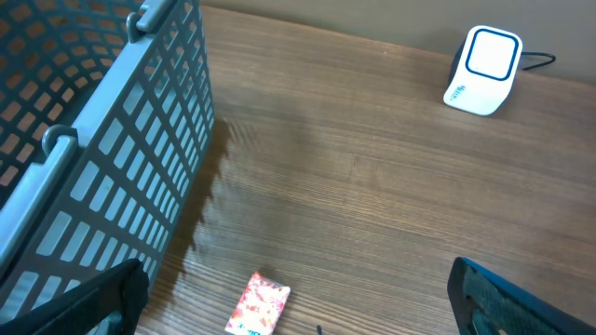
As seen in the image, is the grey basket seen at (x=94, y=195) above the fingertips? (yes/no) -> yes
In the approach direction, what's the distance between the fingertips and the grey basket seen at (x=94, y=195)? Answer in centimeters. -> 10.7 cm
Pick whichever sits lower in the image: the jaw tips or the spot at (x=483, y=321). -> the spot at (x=483, y=321)
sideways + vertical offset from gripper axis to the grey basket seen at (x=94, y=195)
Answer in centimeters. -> 14.1 cm to the left and 3.7 cm down
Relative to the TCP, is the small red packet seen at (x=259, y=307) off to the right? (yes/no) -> no
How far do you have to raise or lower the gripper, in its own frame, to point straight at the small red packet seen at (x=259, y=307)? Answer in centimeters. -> 22.7 cm down
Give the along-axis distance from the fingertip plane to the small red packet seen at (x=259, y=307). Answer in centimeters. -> 17.2 cm
